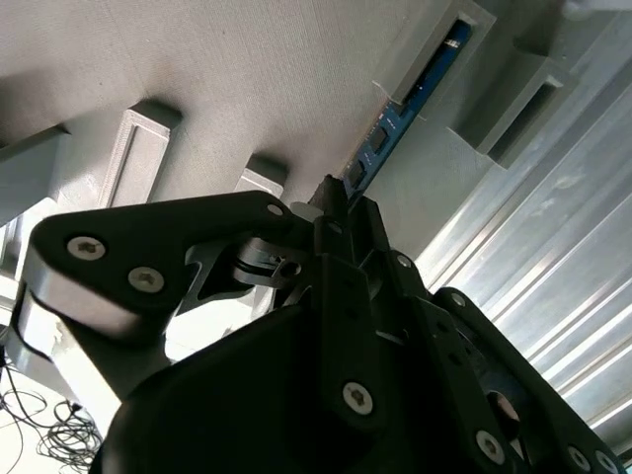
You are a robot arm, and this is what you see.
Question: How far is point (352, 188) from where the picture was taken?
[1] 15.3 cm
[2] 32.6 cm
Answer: 1

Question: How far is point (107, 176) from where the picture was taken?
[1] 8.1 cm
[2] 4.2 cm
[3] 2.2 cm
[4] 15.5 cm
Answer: 4

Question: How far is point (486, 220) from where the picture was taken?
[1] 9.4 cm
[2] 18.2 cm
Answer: 2

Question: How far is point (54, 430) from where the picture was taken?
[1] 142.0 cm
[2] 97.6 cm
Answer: 1

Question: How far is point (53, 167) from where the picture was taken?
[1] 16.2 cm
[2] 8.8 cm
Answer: 1

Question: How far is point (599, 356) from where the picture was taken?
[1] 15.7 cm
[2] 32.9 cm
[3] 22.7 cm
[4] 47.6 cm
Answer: 3

